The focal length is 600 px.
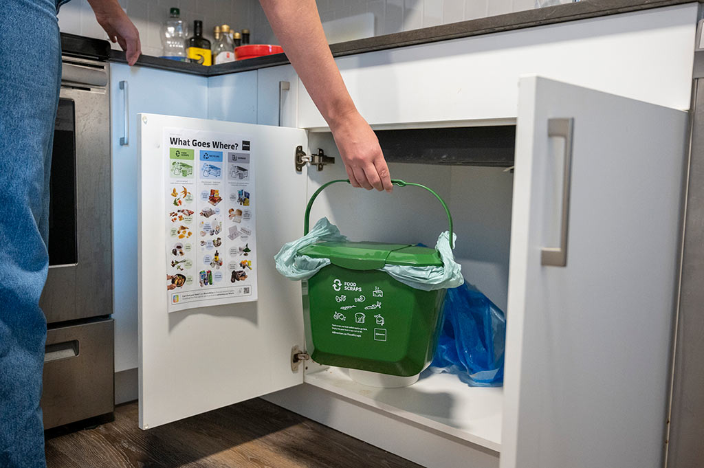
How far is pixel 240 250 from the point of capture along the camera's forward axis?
54.2 inches

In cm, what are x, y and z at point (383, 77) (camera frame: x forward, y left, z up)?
(138, -7, 36)

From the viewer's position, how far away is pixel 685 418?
1097mm

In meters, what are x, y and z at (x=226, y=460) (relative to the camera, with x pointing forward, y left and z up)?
(1.41, 0.29, -0.53)

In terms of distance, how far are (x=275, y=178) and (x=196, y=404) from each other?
552 millimetres

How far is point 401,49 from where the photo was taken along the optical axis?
1341mm

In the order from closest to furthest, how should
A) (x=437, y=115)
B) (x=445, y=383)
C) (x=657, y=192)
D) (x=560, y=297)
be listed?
(x=560, y=297)
(x=657, y=192)
(x=437, y=115)
(x=445, y=383)

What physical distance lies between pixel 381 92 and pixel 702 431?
3.05 feet

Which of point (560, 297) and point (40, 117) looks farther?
point (560, 297)

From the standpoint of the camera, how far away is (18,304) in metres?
0.63

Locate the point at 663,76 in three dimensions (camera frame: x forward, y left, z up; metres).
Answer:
(1.03, -0.54, 0.27)

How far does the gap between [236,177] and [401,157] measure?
39 cm

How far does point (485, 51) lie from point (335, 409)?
966mm

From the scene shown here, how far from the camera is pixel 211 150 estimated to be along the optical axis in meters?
1.30

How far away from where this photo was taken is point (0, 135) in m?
0.63

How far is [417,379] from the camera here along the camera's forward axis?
5.07 feet

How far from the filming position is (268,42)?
2.58 metres

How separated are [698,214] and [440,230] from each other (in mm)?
827

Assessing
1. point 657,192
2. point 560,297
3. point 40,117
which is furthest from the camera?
point 657,192

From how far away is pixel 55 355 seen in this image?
1510 millimetres

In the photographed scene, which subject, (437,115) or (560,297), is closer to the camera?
(560,297)

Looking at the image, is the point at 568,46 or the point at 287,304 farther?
the point at 287,304

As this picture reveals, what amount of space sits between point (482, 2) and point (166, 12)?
118 cm
